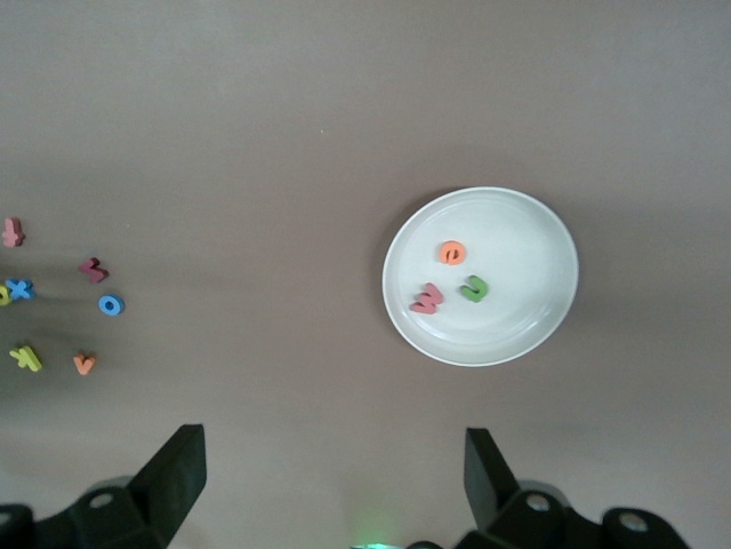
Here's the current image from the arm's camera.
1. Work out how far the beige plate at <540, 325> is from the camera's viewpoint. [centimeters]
47.5 cm
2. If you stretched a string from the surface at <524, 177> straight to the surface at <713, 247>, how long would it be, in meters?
0.211 m
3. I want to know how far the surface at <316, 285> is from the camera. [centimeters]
49.3 cm
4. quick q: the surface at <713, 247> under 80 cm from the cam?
Yes
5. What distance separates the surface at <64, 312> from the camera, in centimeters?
52.7 cm
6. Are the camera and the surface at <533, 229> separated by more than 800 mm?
No
